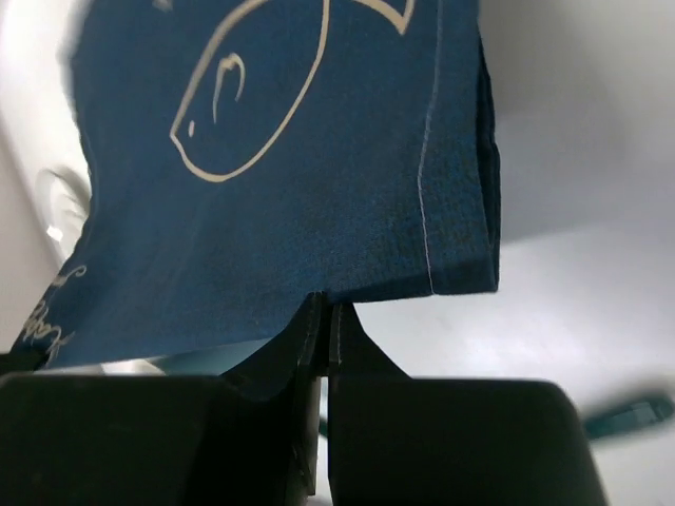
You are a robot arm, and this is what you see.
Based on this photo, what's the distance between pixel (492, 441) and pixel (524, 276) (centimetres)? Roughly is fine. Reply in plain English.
It comes to 19 cm.
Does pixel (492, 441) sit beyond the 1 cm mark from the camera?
Yes
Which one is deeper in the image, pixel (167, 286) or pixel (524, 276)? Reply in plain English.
Pixel (167, 286) is farther.
